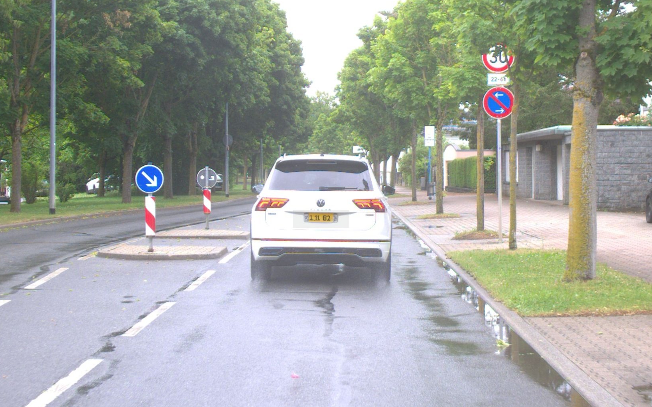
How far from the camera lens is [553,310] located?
1337cm

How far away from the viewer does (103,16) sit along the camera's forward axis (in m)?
43.9

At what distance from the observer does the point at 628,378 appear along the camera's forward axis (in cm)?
956

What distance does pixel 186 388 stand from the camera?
353 inches

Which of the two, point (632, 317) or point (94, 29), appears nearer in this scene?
point (632, 317)

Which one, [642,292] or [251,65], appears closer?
[642,292]

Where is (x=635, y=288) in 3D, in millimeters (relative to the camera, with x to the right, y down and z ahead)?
(3279, 901, 14540)

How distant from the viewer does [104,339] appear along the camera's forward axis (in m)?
11.7

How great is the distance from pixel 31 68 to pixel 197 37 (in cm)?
796

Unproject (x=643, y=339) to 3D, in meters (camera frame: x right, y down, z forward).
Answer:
(2.70, 1.15, 11.68)

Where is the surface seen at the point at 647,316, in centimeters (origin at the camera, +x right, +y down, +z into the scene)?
(308, 107, 1313)

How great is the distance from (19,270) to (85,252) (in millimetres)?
3533

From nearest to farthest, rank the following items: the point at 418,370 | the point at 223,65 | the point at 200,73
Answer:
the point at 418,370, the point at 223,65, the point at 200,73

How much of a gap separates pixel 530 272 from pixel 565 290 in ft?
9.48

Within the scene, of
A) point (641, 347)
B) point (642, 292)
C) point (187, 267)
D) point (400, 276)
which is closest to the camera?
point (641, 347)

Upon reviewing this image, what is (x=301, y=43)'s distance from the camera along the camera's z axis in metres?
79.8

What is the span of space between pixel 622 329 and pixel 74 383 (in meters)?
5.35

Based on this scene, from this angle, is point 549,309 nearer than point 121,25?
Yes

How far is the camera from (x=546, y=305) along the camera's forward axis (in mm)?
13814

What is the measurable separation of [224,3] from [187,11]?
5.49 ft

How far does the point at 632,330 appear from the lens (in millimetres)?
12221

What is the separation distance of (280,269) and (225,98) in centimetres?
5175

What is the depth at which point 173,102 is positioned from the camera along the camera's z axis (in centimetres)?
6161
